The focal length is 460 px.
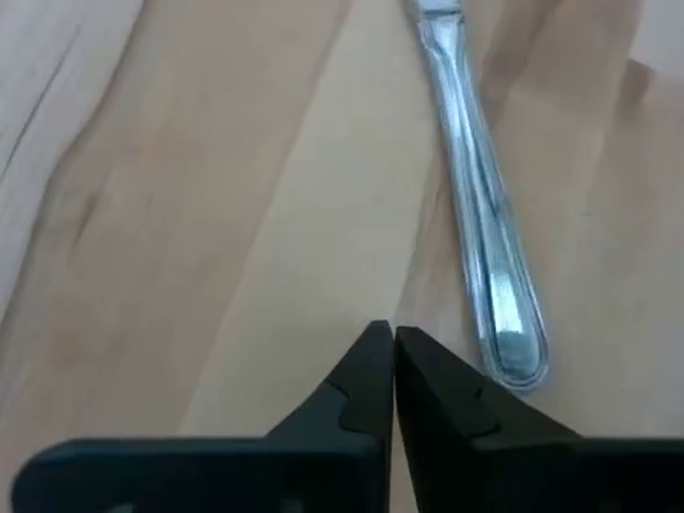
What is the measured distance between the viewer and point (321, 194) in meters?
0.132

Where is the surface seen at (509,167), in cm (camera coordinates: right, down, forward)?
(5.0, -2.7, 13.8)

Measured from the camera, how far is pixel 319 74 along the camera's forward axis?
0.136m

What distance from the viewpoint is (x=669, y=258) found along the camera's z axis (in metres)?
0.140

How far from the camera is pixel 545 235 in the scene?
0.137 metres

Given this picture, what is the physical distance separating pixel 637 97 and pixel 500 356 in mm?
95

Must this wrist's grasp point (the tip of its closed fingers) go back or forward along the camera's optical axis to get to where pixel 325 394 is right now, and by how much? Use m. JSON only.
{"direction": "back", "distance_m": 0.039}

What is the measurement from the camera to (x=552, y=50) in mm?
144

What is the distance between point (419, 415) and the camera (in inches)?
3.16

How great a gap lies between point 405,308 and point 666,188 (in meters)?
0.092

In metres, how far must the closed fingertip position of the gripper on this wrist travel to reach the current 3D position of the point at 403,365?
0.021

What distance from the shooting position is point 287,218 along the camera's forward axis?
0.130 m

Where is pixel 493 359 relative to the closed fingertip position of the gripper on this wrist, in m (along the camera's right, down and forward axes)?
(0.031, 0.009, 0.020)

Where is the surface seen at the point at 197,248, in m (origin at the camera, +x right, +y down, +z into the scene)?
(-0.040, -0.002, 0.127)

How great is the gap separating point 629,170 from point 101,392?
0.166 metres

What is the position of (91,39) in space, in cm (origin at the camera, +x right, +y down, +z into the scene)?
(-7.1, -6.1, 13.1)

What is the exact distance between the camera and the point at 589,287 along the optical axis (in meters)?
0.136

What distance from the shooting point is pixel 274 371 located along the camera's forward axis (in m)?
0.125

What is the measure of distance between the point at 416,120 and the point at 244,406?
0.095 metres

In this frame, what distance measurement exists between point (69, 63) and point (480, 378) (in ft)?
0.443

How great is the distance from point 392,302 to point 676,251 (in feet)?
0.300

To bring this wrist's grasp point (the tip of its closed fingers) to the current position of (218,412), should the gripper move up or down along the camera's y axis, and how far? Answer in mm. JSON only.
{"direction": "down", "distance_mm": 22}
